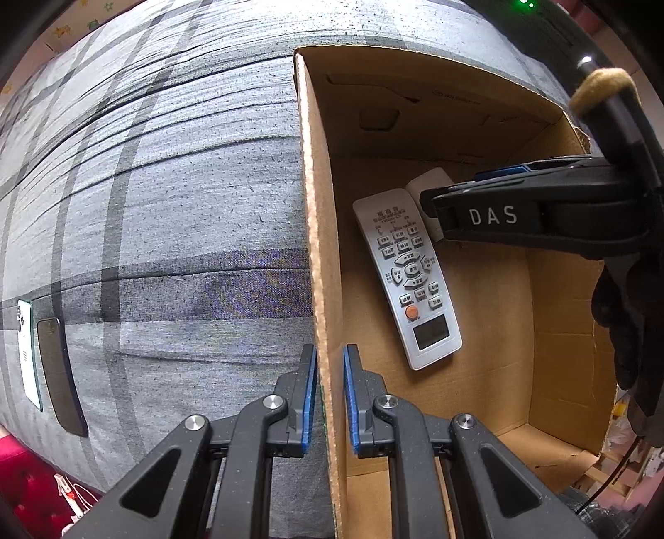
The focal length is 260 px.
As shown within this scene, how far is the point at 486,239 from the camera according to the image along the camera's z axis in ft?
0.26

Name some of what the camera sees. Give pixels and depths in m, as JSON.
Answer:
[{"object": "cardboard box", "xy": [489, 361], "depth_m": 0.191}]

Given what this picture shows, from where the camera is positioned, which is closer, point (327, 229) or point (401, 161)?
point (327, 229)

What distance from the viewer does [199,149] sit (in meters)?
0.20

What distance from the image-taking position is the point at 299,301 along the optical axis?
19.1cm

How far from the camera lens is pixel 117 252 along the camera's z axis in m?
0.18

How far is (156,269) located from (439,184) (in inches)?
9.77

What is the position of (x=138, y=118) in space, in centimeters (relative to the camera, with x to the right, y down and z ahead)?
(-23.5, -20.8, 19.8)

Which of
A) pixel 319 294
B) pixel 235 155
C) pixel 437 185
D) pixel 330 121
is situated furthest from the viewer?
pixel 235 155

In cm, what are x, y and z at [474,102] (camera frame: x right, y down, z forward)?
(10.5, -13.2, 12.4)

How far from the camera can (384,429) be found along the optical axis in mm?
70

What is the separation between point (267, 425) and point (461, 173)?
250 mm

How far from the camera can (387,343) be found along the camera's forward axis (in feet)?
0.62

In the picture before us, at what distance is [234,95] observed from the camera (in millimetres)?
205

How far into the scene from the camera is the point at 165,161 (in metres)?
0.20

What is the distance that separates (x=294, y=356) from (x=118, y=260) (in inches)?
7.63

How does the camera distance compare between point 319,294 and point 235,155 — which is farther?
point 235,155

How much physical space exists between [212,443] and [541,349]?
278mm
